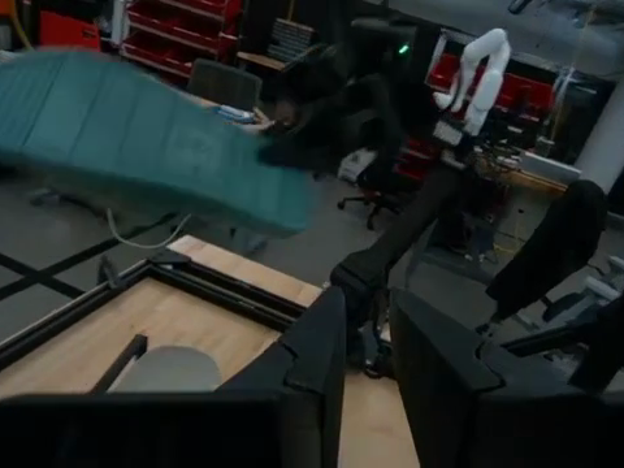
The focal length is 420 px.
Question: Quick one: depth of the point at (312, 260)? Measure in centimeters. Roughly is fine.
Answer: 292 cm

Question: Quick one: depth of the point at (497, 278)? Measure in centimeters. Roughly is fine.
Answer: 206 cm

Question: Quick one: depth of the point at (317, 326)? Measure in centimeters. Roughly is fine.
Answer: 8 cm

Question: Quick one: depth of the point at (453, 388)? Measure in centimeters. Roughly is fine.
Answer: 6 cm

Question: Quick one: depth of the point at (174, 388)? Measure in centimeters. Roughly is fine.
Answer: 34 cm

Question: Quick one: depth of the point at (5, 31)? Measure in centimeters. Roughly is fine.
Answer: 240 cm

